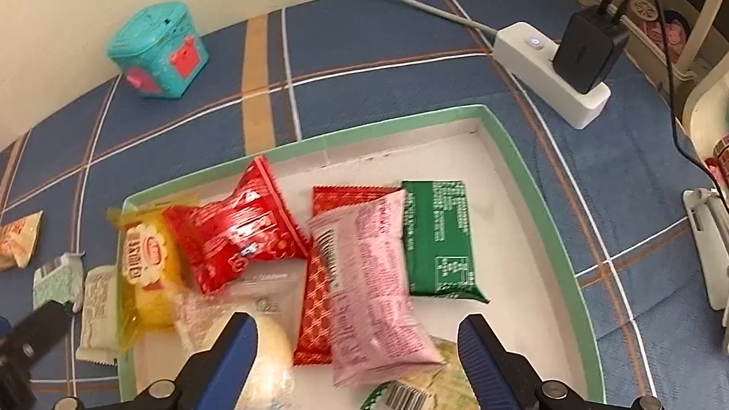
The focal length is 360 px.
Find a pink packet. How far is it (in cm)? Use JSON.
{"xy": [369, 284], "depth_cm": 16.8}
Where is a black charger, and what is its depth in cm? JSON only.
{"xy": [557, 69], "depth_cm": 24.5}
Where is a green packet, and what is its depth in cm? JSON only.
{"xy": [438, 238], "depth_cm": 20.3}
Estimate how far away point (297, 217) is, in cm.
24.9
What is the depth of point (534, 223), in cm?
21.3
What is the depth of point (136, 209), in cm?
24.4
